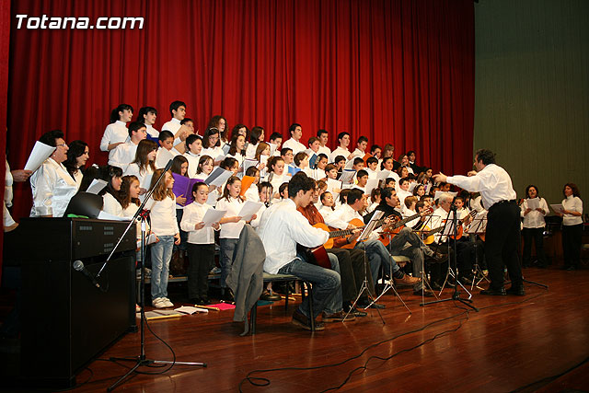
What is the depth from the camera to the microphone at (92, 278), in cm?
258.2
